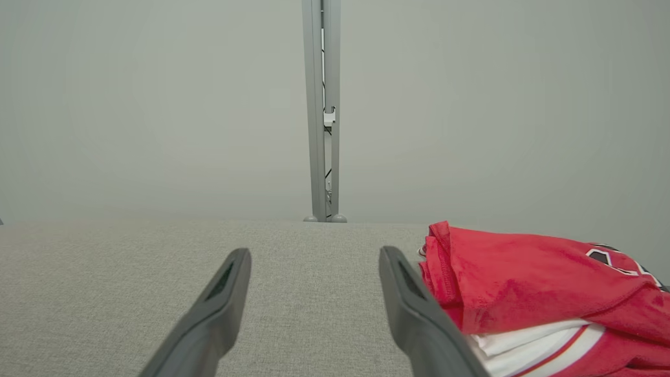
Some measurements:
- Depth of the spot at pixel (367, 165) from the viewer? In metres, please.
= 0.771
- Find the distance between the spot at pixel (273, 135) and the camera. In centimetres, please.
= 75.1
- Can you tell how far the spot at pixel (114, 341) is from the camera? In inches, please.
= 10.1
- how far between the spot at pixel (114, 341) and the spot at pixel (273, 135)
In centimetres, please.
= 56.2
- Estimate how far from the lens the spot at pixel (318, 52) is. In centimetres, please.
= 69.3
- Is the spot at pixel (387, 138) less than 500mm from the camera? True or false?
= false
